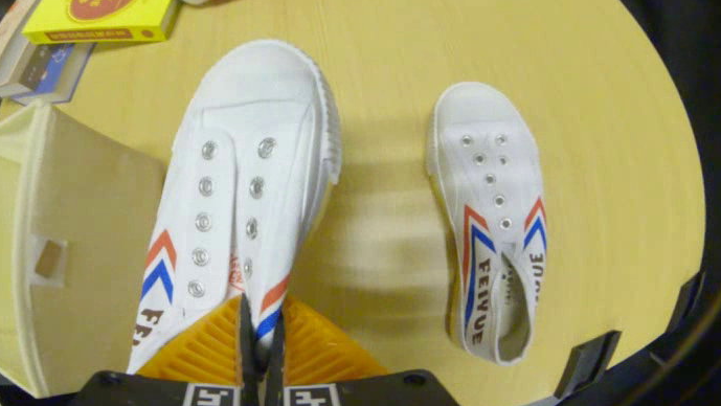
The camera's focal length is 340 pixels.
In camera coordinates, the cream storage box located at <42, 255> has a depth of 14.9 cm.
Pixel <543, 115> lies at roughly 28.4 cm from the camera.
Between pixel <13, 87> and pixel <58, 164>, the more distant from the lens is pixel <13, 87>.
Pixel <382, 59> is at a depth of 31.5 cm.
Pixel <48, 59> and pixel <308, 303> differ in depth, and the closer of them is pixel <308, 303>.
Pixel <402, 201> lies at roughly 28.5 cm from the camera.
